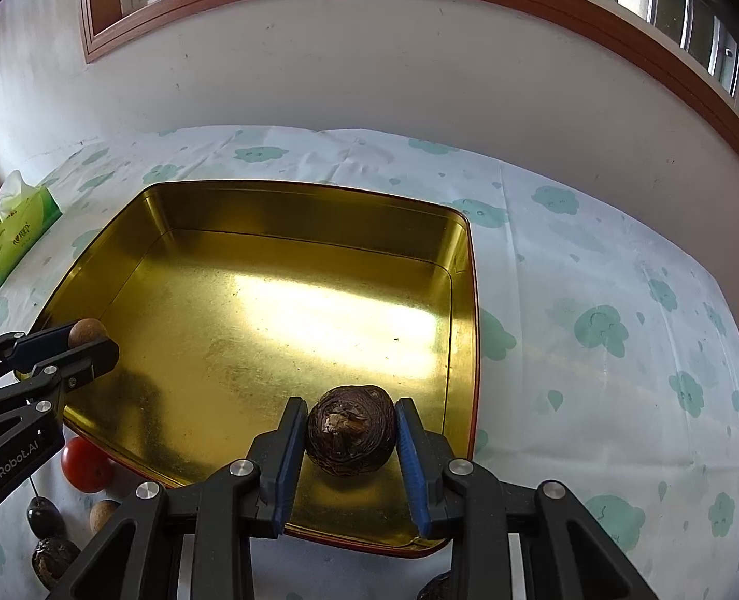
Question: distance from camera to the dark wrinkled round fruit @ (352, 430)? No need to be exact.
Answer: about 10 centimeters

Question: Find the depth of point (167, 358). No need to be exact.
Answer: about 16 centimeters

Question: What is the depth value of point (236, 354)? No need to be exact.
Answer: about 17 centimeters

